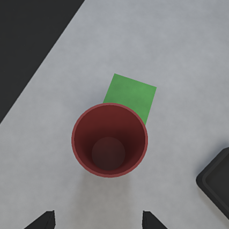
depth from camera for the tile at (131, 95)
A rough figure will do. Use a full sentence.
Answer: The camera's distance to the tile at (131, 95) comes out to 0.36 m.
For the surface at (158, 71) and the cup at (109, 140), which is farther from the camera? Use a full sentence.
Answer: Comparing the cup at (109, 140) and the surface at (158, 71), the more distant object is the surface at (158, 71).
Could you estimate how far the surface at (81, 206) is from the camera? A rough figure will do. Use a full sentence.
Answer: The distance from the camera to the surface at (81, 206) is 0.30 m.
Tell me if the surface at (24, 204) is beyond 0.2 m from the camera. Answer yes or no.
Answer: yes
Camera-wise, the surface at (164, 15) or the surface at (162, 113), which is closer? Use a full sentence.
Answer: The nearer to the camera, of the surface at (164, 15) and the surface at (162, 113), is the surface at (162, 113).
